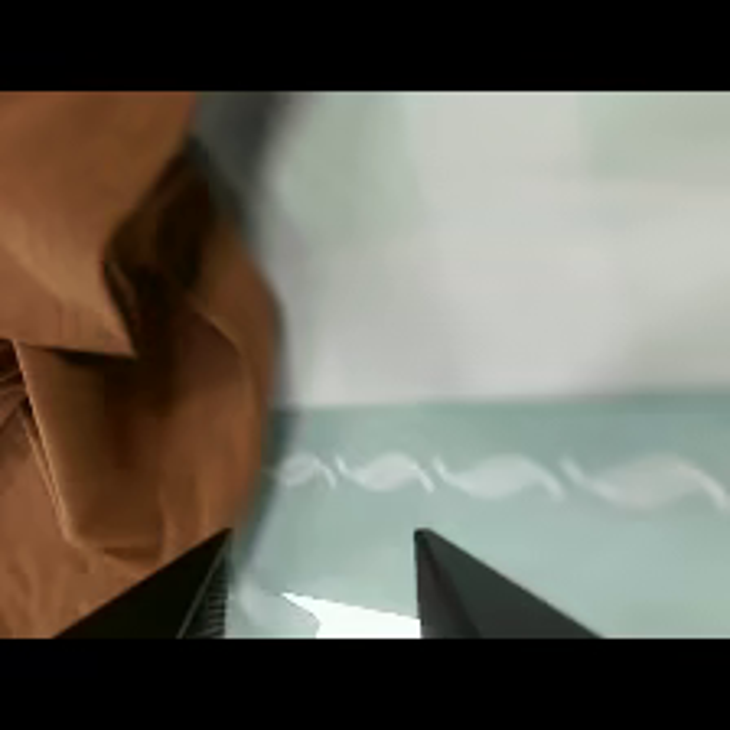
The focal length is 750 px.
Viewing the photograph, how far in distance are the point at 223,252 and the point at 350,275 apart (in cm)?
4.3

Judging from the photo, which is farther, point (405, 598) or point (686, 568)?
point (405, 598)

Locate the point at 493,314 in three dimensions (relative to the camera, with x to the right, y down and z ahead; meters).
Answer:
(0.041, -0.021, 0.171)

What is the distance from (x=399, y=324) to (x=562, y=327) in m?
0.043

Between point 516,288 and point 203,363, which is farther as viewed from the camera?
point 203,363

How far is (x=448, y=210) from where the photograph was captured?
0.171m

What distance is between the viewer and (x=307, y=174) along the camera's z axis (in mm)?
195

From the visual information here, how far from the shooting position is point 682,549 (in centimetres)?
15.7

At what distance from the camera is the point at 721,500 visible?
149mm

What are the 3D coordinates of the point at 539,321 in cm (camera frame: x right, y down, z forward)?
(4.9, -1.9, 16.5)

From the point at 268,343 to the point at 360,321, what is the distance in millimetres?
35

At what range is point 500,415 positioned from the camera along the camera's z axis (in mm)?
178

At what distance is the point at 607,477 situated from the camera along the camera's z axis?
164mm

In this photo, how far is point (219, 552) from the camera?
177 millimetres

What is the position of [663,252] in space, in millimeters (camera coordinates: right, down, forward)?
(66, -29, 144)

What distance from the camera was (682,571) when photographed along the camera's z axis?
159mm

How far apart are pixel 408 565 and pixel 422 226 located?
0.096 meters

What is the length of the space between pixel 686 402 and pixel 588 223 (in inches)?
1.61

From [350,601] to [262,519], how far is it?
4.1 cm

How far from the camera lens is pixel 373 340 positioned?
0.197 metres
